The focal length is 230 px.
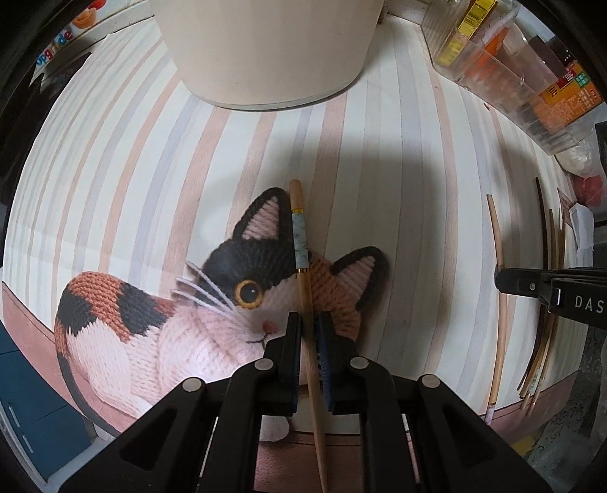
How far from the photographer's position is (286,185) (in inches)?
5.80

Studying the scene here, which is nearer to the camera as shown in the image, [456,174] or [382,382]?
[382,382]

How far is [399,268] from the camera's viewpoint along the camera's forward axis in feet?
0.50

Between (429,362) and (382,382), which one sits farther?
(429,362)

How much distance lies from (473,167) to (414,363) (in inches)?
7.36

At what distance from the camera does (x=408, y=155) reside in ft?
0.52

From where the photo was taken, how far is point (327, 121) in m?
0.15

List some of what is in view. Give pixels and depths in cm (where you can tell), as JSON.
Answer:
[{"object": "pale blue-grey band", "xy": [302, 243]}, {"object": "cream container", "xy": [266, 49]}, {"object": "striped table mat", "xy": [114, 171], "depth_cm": 13.5}, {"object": "clear plastic organiser", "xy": [505, 72]}]

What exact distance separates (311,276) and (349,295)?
2.7 cm

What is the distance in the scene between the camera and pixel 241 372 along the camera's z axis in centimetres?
7.1

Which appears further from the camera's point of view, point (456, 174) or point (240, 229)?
point (456, 174)

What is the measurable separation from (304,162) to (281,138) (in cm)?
2.6

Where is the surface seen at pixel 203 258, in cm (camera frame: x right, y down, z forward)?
(-6.5, 0.0, 13.9)

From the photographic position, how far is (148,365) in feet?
0.42

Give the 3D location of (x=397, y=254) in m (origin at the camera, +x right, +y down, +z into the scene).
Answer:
(0.064, -0.003, 0.151)

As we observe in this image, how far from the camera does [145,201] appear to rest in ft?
0.45

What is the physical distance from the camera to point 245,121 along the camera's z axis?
148mm

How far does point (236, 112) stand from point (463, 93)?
26.2 cm
